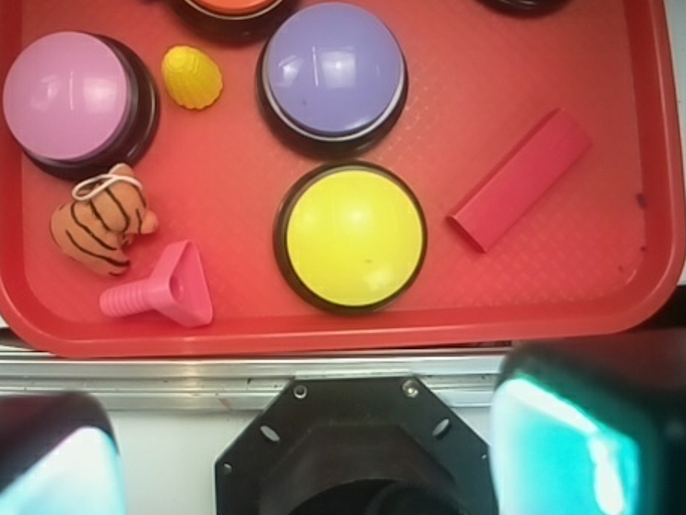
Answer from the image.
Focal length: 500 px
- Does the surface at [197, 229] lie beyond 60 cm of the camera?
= no
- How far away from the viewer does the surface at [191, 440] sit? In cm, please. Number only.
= 28.8
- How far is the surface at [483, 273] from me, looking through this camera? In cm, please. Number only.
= 30.0
